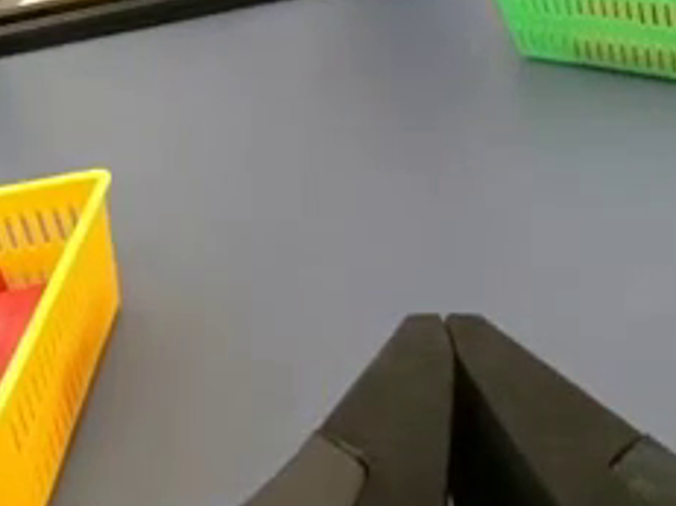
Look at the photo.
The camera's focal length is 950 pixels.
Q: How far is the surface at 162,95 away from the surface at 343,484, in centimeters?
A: 54 centimeters
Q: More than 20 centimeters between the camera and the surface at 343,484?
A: no
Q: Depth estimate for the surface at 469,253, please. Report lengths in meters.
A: 0.37 meters
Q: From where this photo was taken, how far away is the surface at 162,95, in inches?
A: 23 inches
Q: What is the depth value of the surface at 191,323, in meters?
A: 0.37 meters
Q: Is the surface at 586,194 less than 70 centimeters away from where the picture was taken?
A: yes
